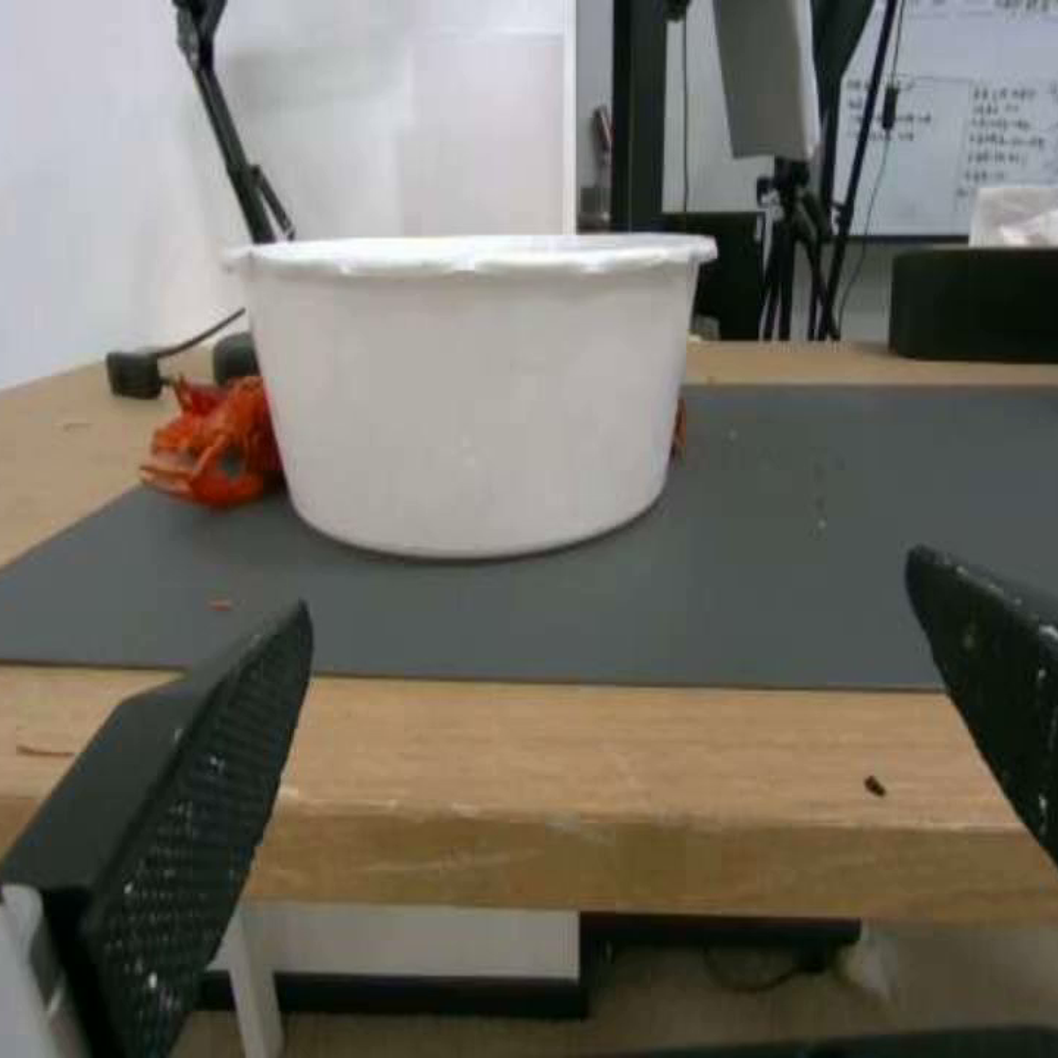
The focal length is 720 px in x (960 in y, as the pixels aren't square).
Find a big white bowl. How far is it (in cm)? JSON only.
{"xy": [472, 390], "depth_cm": 26.0}
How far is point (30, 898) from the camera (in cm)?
6.5
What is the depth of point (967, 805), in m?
0.169
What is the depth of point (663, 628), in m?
0.243
